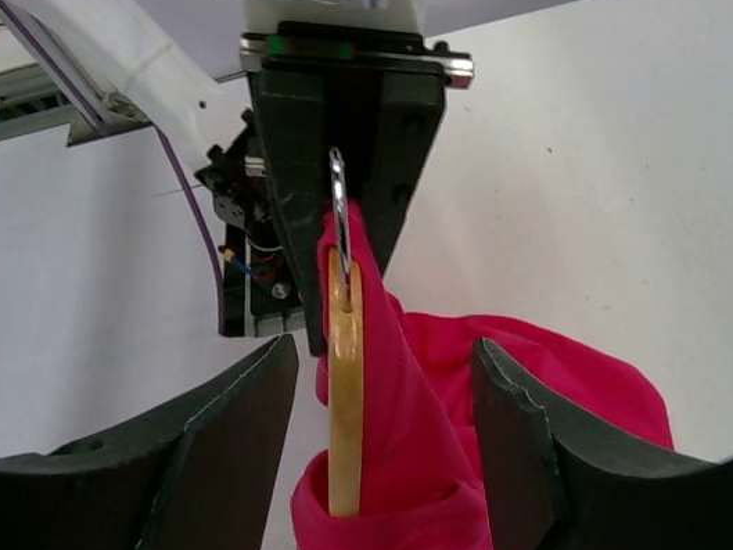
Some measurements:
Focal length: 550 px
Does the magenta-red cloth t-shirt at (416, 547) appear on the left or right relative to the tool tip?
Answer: Right.
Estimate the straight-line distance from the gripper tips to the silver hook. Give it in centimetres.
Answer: Around 8 cm.
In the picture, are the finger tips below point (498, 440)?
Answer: No.
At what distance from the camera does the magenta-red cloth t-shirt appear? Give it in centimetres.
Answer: Around 19 cm.
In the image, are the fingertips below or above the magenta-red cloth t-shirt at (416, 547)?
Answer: Above.
